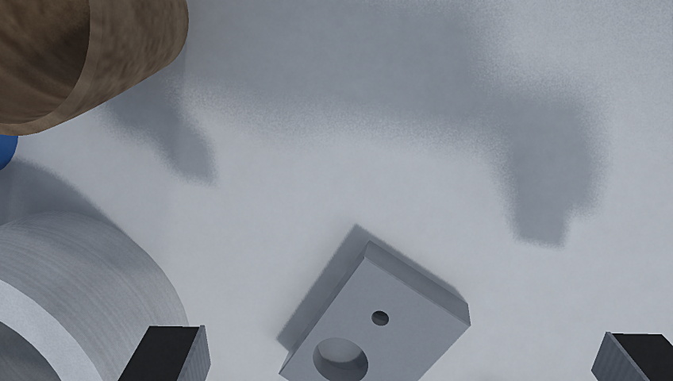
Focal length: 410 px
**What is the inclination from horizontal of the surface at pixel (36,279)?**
90°.

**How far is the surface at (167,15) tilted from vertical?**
14°.

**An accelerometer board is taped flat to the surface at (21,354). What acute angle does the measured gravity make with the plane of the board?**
0°.

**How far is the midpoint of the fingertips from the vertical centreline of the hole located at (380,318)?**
0.8 in.

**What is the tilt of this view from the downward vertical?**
22°.

